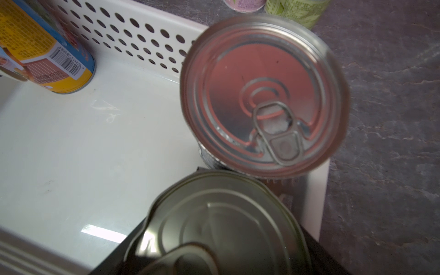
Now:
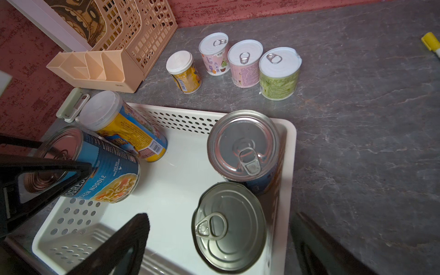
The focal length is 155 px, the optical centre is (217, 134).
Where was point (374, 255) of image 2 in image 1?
[363, 253]
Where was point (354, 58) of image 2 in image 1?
[380, 13]
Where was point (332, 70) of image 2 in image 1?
[354, 21]
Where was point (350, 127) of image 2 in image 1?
[363, 101]
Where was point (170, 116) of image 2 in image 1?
[99, 14]
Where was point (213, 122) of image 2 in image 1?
[189, 45]
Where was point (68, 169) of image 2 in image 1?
out of view
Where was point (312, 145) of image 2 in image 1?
hidden
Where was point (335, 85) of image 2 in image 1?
[355, 42]
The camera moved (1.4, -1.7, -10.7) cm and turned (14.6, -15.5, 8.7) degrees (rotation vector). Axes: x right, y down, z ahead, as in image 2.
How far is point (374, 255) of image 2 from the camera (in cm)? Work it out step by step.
Match in image 1: (363, 253)
Lens distortion: small, but non-square pixels can throw off triangulation
Depth by eye ≈ 19.0 cm
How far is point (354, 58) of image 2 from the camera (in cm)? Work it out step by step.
Match in image 1: (380, 13)
Lens distortion: small, but non-square pixels can throw off triangulation
Depth by eye ≈ 32.4 cm
